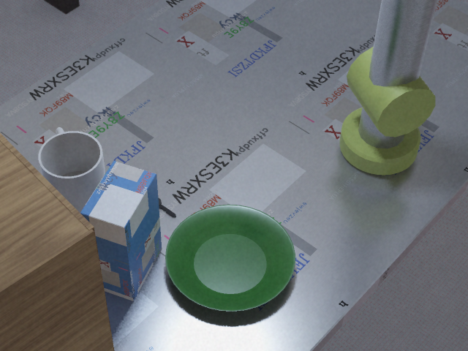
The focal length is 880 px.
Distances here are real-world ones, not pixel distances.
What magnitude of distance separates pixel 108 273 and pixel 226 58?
497 millimetres

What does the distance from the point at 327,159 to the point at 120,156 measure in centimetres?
31.4

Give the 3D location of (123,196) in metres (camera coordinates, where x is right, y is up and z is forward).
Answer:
(-0.134, -0.025, 1.071)

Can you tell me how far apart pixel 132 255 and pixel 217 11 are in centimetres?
61.1

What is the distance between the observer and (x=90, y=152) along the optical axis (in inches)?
49.80

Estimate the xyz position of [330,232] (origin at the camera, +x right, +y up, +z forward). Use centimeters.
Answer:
(13.6, -8.1, 124.4)

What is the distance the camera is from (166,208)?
126.2cm

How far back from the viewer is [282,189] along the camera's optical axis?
1.294 meters

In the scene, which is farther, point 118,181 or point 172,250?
point 172,250

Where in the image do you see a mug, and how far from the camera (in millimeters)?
(72, 161), 1287 millimeters

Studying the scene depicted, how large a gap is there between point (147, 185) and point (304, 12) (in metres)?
0.612

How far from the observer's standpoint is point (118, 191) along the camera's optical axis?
107.5 cm

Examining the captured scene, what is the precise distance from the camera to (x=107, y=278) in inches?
45.02

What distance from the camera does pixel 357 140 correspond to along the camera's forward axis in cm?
131.5

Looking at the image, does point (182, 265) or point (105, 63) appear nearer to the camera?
point (182, 265)

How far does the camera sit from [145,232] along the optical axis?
1.125 metres

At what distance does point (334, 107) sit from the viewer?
140.9 centimetres
